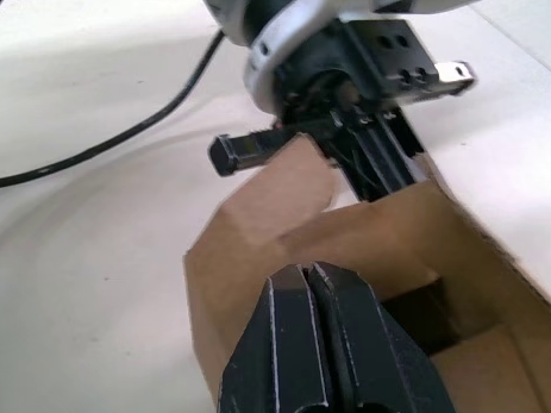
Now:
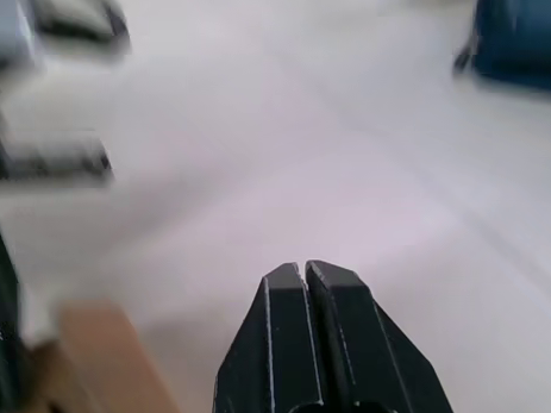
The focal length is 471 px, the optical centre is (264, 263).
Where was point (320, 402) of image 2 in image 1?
on the gripper
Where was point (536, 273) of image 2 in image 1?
out of view
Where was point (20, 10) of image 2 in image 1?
out of view
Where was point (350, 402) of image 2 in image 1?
on the gripper
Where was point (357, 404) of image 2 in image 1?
on the gripper
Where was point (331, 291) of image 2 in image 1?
on the gripper
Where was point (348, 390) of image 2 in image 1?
on the gripper
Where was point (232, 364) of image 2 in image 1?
on the gripper
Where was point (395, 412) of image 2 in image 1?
on the gripper
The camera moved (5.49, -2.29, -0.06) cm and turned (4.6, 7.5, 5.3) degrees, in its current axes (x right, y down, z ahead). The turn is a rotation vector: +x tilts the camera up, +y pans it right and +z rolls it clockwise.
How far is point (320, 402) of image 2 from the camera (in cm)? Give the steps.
In image 1: it moves with the camera, so can't triangulate
Estimated depth ≈ 6.0 cm
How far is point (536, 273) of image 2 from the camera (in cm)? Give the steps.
In image 1: out of view, so can't triangulate
Estimated depth ≈ 24.4 cm
